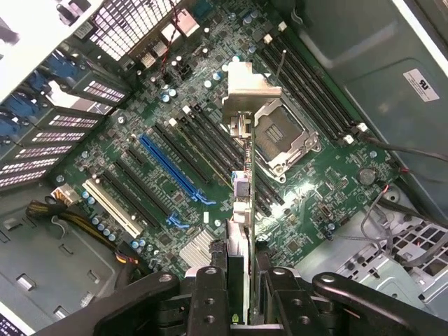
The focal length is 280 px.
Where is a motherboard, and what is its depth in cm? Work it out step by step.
Position in the image: (152, 176)
Edges: (135, 249), (321, 68)
Span in pixels = √((321 − 135)² + (249 − 68)²) = 260 px
Real span ≈ 30.5 cm
Depth = focal length × real span ÷ span in pixels = 280 × 30.5 ÷ 260 = 32.8 cm
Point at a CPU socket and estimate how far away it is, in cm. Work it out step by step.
Position in the image: (285, 136)
Edges: (259, 157), (304, 118)
Span in pixels = √((304 − 259)² + (157 − 118)²) = 60 px
Real span ≈ 6.9 cm
Depth = focal length × real span ÷ span in pixels = 280 × 6.9 ÷ 60 = 32.2 cm
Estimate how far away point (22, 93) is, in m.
0.198
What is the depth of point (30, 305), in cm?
20.3
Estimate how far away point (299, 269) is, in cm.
36.3
